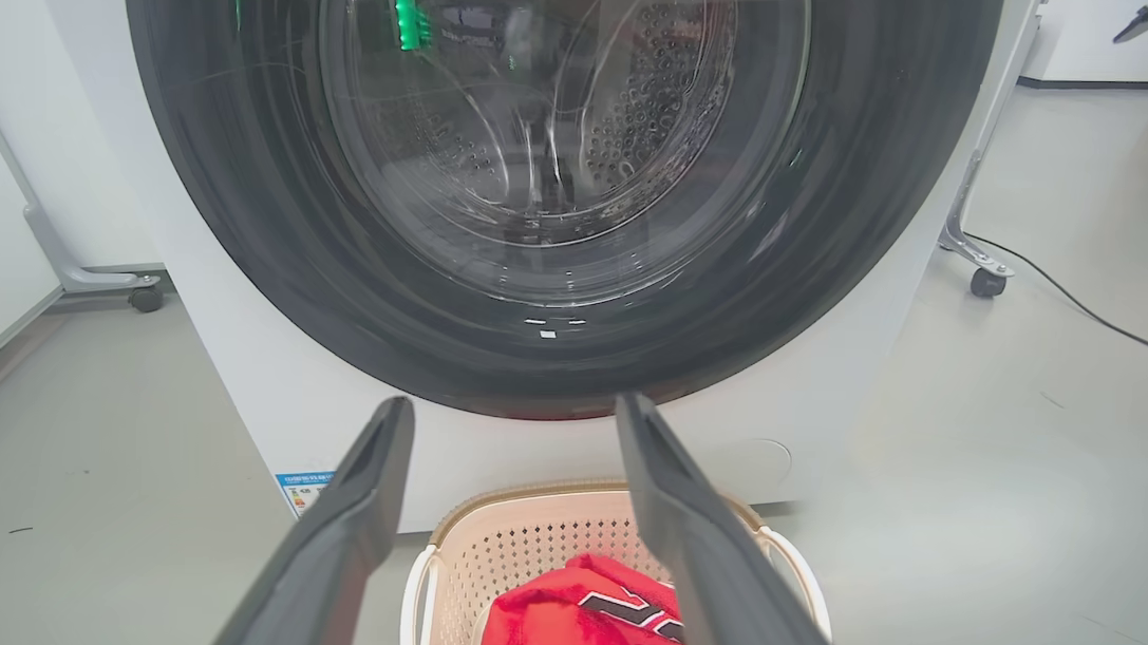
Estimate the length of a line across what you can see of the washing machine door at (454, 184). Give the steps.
Real size ≈ 44.9 cm
Edges: (184, 184), (930, 184)
Size in the image = 930 − 184 = 746 px
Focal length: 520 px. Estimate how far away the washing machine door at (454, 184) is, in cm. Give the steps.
Distance from the camera = focal length × real size / size in the image = 520 × 44.9 / 746 = 31.3 cm
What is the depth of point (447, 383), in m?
0.392
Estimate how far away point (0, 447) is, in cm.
70.6
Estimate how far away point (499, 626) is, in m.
0.423
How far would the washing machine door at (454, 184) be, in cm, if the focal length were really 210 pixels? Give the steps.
Distance from the camera = focal length × real size / size in the image = 210 × 44.9 / 746 = 12.6 cm
